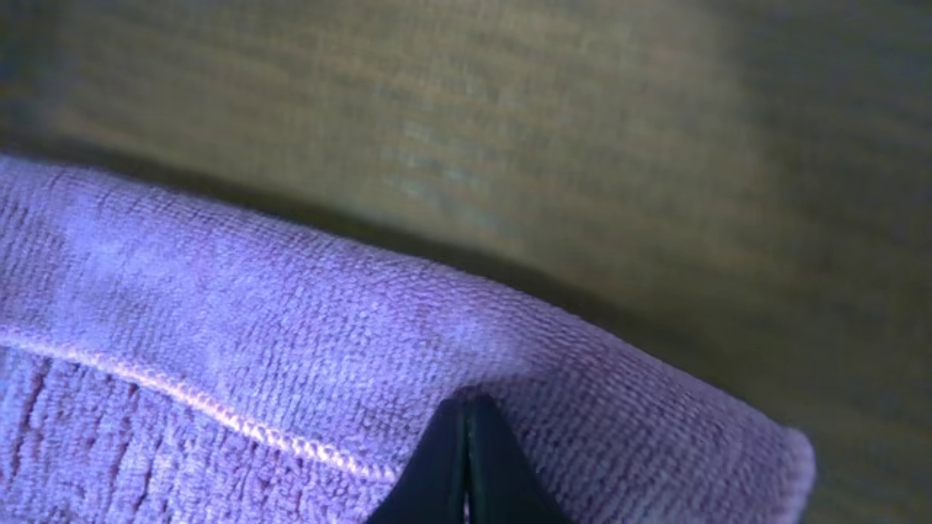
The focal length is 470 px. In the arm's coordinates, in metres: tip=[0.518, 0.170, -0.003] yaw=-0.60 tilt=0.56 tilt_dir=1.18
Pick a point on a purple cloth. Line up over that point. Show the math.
Purple cloth: pixel (238, 350)
Going straight down, the gripper lands at: (463, 428)
Gap right in the picture ≈ -0.050 m
Gap up in the picture ≈ 0.016 m
Picture right, in the arm's axes = (cos(yaw), sin(yaw)) = (cos(-0.60), sin(-0.60)) = (0.825, -0.565)
Picture up, in the arm's axes = (-sin(yaw), cos(yaw)) = (0.565, 0.825)
Move = gap right × picture right + gap up × picture up = -0.050 × (0.825, -0.565) + 0.016 × (0.565, 0.825) = (-0.032, 0.041) m
Goal = tip + move = (0.518, 0.170) + (-0.032, 0.041) = (0.486, 0.211) m
Length of the move = √((-0.032)² + 0.041²) = 0.052 m
Lined up before moving (within 0.02 m)? 0.052 ≥ 0.02, so no
